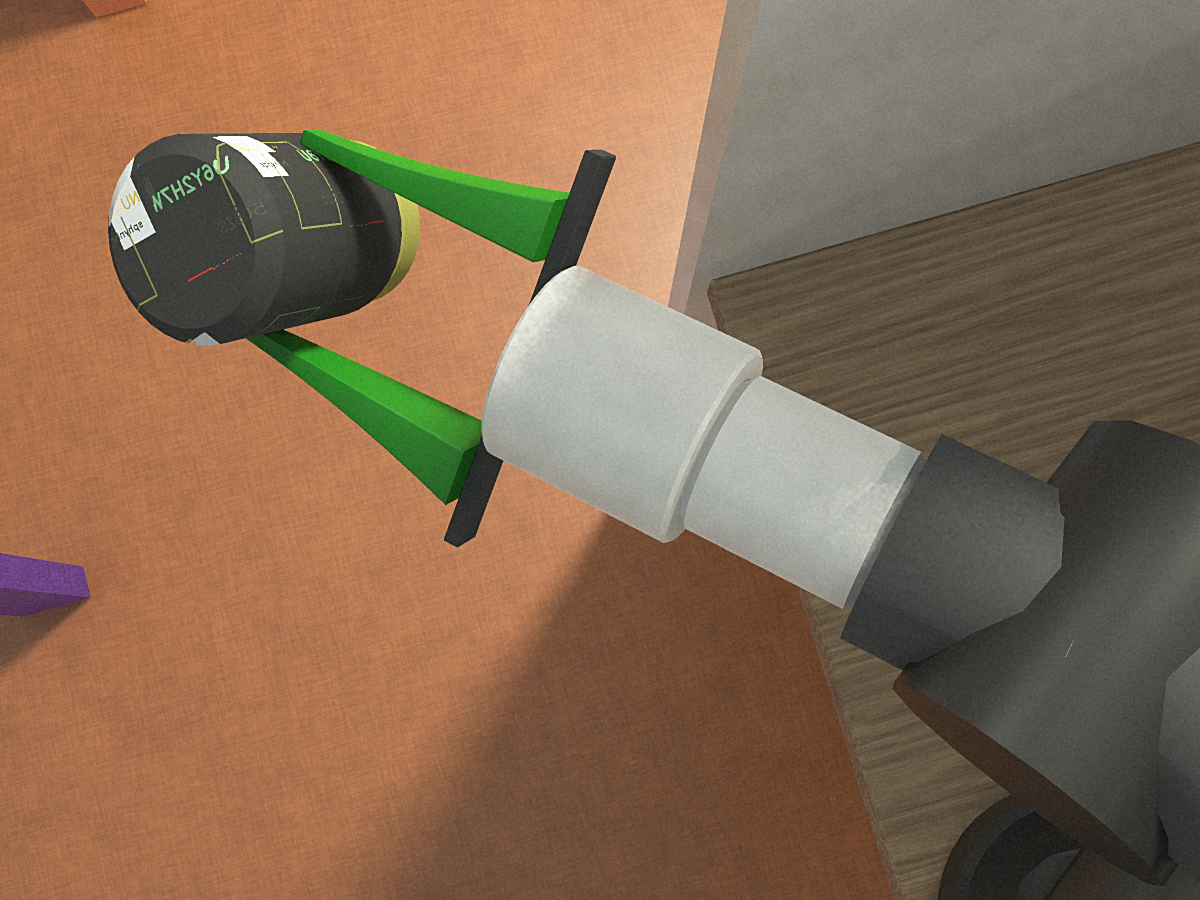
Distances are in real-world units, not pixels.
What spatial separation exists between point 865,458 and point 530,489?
1.094 meters

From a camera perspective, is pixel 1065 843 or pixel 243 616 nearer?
pixel 1065 843

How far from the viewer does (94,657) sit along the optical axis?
4.775 ft

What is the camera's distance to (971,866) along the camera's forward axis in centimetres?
61.5

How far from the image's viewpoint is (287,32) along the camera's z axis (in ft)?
5.091

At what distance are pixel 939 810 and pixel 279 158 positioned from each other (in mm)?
423

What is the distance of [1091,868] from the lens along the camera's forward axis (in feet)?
1.756

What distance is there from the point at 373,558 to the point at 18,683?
0.385m

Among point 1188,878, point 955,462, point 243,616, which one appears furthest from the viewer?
point 243,616

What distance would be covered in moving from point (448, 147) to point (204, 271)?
114.7cm

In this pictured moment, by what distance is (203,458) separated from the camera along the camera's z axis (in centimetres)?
148.5

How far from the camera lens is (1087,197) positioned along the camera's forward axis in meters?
0.693

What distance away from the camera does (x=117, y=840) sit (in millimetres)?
1430

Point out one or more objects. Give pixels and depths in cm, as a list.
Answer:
- jar (252, 236): 41.2 cm

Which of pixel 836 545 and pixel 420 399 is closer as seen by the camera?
pixel 836 545

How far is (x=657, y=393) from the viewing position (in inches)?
15.72

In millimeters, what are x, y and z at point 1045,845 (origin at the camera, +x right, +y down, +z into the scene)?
(194, 173, 615)

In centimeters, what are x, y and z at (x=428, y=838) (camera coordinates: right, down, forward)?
(-17.4, 39.4, 143.0)
